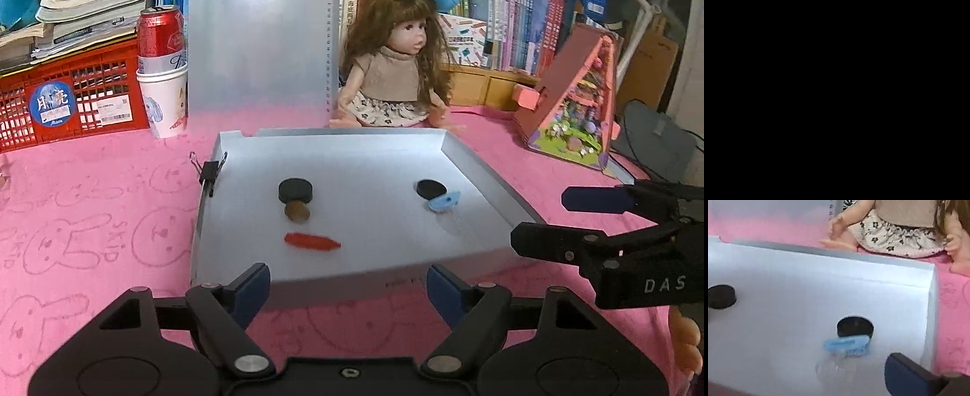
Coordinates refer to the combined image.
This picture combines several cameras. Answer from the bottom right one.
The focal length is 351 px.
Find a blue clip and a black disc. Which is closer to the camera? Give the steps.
Blue clip: pixel (846, 346), depth ~ 28.6 cm
Black disc: pixel (720, 295), depth ~ 36.0 cm
Depths: 28.6 < 36.0
Closer: blue clip
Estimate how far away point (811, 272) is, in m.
0.414
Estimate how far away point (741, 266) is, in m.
0.436
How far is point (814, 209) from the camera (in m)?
0.498
